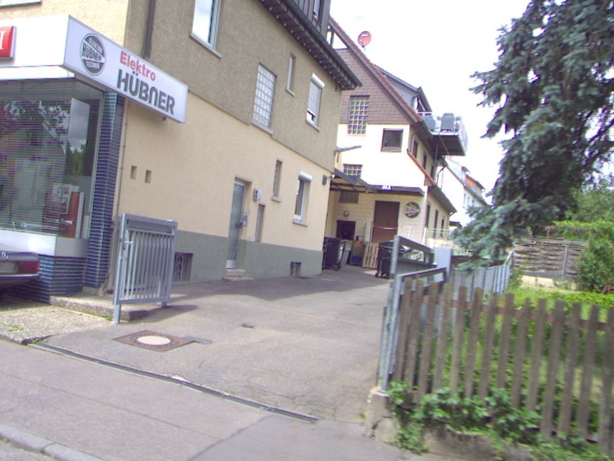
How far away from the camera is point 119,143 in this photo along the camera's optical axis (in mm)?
9880

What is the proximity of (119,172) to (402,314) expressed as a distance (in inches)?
256

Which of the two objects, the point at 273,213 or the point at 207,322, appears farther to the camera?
the point at 273,213

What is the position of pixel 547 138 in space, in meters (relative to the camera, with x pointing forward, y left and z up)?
(5.95, -2.24, 0.83)

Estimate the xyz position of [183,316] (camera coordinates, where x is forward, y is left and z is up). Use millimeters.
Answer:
(9105, 1969, -1311)

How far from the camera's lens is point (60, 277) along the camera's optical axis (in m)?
9.16

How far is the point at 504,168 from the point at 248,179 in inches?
340

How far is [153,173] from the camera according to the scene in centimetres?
1096

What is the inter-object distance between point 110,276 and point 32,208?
2.14m

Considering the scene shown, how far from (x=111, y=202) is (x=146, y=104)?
1741mm

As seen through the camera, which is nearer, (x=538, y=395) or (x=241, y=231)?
(x=538, y=395)

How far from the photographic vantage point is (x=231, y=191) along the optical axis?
46.3 feet

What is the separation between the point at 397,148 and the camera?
35213mm

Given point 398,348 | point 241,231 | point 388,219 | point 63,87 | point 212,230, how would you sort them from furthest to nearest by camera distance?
point 388,219
point 241,231
point 212,230
point 63,87
point 398,348

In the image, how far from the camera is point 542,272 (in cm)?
2659

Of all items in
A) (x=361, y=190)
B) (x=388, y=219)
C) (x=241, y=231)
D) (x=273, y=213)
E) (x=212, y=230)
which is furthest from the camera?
(x=388, y=219)

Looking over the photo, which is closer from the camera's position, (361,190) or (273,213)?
(273,213)

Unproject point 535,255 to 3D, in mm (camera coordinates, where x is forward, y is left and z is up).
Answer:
(26684, -9646, -1036)

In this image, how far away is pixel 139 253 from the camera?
8.42 metres

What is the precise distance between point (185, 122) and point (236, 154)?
2546mm

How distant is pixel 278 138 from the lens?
53.7ft

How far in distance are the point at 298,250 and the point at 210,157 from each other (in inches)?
253

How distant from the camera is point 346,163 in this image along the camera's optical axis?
31.9 metres
